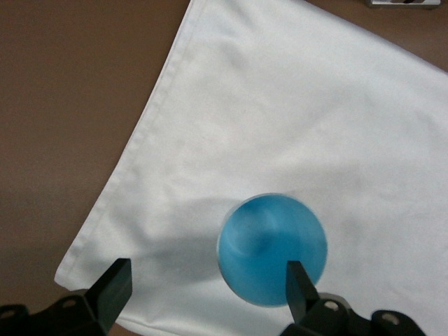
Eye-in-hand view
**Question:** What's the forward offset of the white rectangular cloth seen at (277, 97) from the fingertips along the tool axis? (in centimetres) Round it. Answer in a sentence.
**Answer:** Depth-wise, along the approach, the white rectangular cloth lies in front of the fingers by 12 centimetres.

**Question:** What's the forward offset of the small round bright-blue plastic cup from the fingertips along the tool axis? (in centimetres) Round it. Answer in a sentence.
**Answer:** Depth-wise, along the approach, the small round bright-blue plastic cup lies in front of the fingers by 9 centimetres.

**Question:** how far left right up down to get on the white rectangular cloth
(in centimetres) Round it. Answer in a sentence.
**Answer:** The alignment correction needed for the white rectangular cloth in the tool frame is 6 centimetres right and 13 centimetres up.

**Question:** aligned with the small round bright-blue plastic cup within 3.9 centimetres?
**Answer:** No.

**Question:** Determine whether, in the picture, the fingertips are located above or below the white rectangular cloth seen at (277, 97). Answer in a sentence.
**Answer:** In the picture, the fingertips are below the white rectangular cloth seen at (277, 97).

